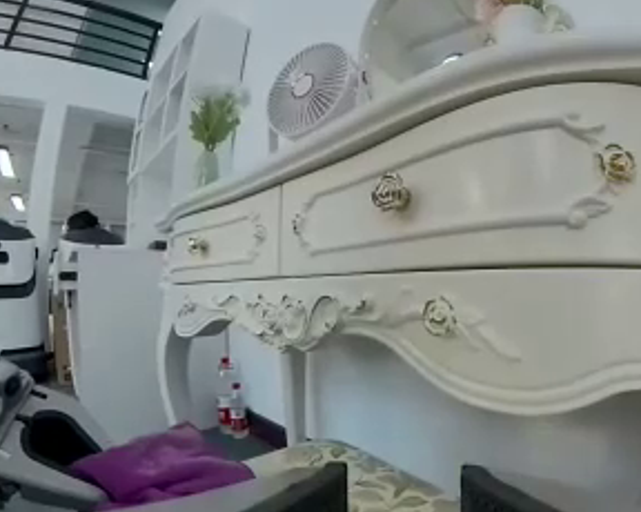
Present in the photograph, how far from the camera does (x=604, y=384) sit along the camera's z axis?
141 millimetres

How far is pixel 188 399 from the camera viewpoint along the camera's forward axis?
779 mm

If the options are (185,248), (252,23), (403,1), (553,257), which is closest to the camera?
(553,257)

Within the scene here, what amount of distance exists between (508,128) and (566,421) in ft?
1.914

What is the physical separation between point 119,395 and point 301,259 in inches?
50.52

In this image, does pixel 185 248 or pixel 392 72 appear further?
pixel 392 72

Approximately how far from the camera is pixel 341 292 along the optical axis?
33.3cm

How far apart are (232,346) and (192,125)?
915mm

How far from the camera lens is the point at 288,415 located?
98.2 cm

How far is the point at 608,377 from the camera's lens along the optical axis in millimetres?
140

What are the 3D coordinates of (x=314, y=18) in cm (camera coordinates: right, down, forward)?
(-5.7, -90.0, 118.8)

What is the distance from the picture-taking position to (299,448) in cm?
32.3

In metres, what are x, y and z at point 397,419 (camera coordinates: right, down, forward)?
(0.185, 0.420, 0.779)

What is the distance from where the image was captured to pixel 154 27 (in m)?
3.874

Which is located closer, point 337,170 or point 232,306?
point 337,170

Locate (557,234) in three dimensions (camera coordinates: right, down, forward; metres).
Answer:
(0.139, -0.017, 0.169)

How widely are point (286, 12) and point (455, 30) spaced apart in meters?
0.933

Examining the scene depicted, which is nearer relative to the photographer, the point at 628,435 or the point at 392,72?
the point at 628,435

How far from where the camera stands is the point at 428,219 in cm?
24.9

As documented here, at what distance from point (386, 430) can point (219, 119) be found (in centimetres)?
84.6

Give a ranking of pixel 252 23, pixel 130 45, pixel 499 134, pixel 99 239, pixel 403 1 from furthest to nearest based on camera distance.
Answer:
1. pixel 130 45
2. pixel 99 239
3. pixel 252 23
4. pixel 403 1
5. pixel 499 134

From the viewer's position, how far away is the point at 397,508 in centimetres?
20.3

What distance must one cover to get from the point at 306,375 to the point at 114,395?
82.3 centimetres
